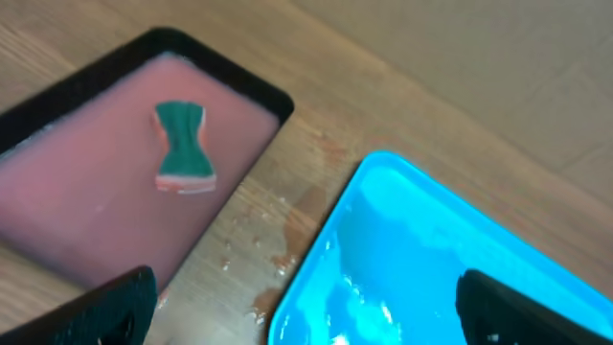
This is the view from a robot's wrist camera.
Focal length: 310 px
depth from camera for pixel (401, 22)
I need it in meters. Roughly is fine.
Around 0.52 m
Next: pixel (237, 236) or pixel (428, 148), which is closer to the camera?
Pixel (237, 236)
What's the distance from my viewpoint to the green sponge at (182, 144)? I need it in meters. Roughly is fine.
Around 0.30 m
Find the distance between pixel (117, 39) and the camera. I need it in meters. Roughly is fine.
Around 0.38 m
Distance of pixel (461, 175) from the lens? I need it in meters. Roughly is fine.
Around 0.47 m
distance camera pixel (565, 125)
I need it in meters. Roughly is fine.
Around 0.52 m
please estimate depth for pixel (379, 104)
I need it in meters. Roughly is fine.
Around 0.49 m
